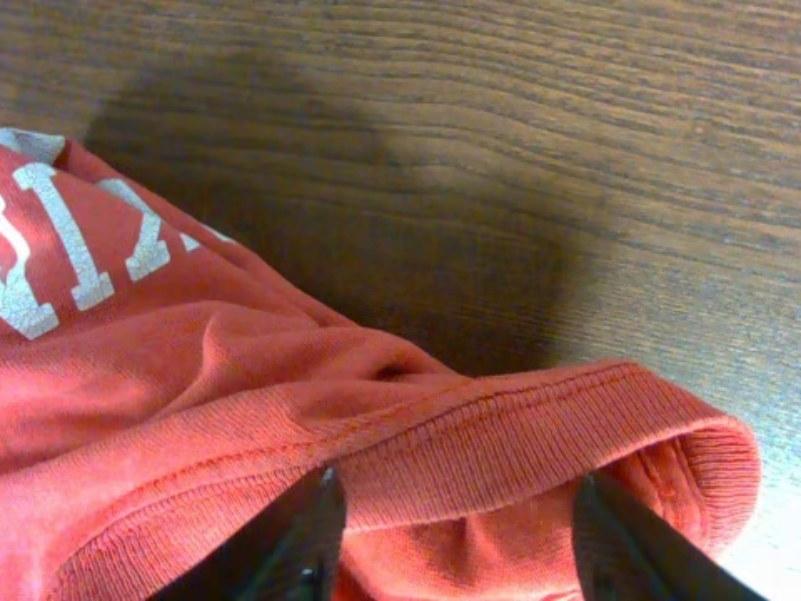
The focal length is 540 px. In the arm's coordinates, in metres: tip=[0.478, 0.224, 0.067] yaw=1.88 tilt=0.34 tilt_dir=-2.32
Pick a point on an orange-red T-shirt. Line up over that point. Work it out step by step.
Orange-red T-shirt: at (151, 383)
Where the gripper would land: (454, 498)
Offset right in the picture ≈ -0.069 m
Offset up in the picture ≈ 0.014 m
Picture right, in the arm's axes = (cos(yaw), sin(yaw)) = (cos(1.88), sin(1.88)) = (-0.304, 0.953)
Picture up, in the arm's axes = (-sin(yaw), cos(yaw)) = (-0.953, -0.304)
Move = offset right × picture right + offset up × picture up = -0.069 × (-0.304, 0.953) + 0.014 × (-0.953, -0.304) = (0.008, -0.070) m
New position = tip + move = (0.478, 0.224) + (0.008, -0.070) = (0.486, 0.154) m
Length of the move = √(0.008² + (-0.070)²) = 0.070 m
Lined up to begin with (within 0.02 m)? 0.070 ≥ 0.02, so no
